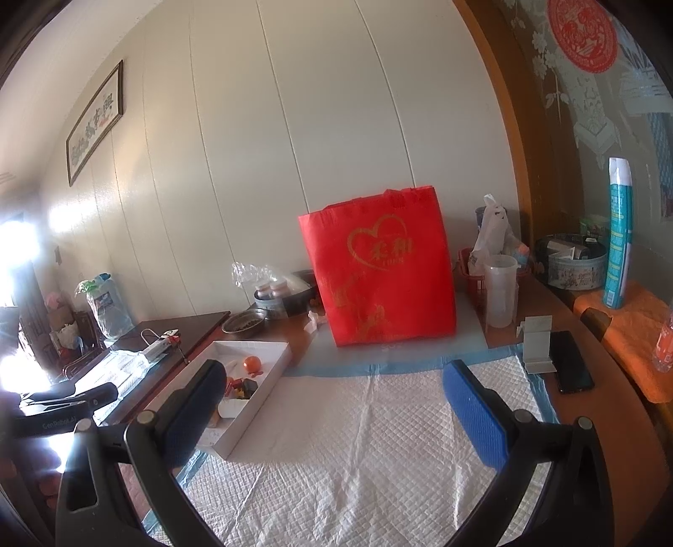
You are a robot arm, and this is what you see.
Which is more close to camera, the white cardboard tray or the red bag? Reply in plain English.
Weighing the white cardboard tray against the red bag for camera distance, the nearer is the white cardboard tray.
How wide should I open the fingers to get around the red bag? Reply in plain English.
The real width of the red bag is roughly 25.3 cm.
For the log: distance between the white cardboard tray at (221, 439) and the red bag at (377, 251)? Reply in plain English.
The direct distance between the white cardboard tray at (221, 439) and the red bag at (377, 251) works out to 40.7 cm.
